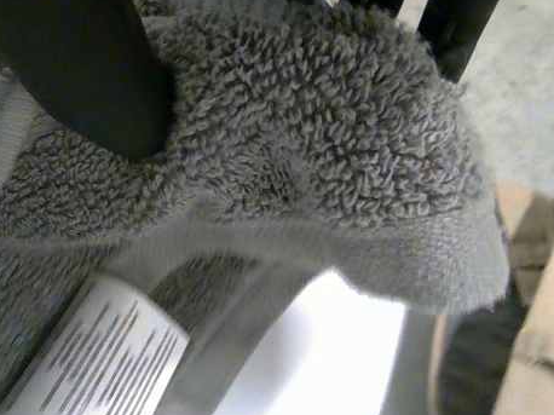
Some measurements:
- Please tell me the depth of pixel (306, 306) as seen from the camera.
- Pixel (306, 306) has a depth from the camera of 23.0 centimeters.
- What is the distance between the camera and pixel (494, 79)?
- From the viewpoint of this photo, pixel (494, 79) is 52.9 centimeters away.
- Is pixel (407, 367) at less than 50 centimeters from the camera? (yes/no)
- Yes
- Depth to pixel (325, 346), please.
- The depth of pixel (325, 346) is 22.1 centimeters.
